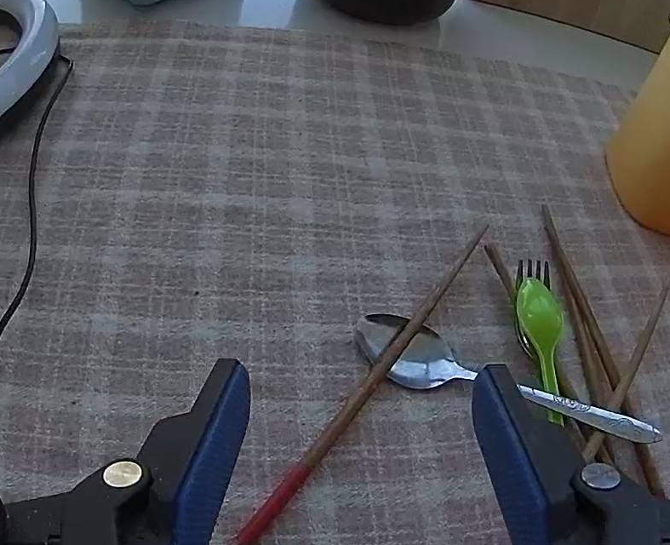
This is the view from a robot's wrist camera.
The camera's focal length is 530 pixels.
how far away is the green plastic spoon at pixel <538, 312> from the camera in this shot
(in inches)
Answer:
~9.9 in
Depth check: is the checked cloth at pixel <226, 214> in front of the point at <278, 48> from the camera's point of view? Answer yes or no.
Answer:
yes
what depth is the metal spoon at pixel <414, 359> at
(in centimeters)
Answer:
~24.7 cm
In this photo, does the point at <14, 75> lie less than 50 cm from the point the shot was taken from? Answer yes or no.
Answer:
yes
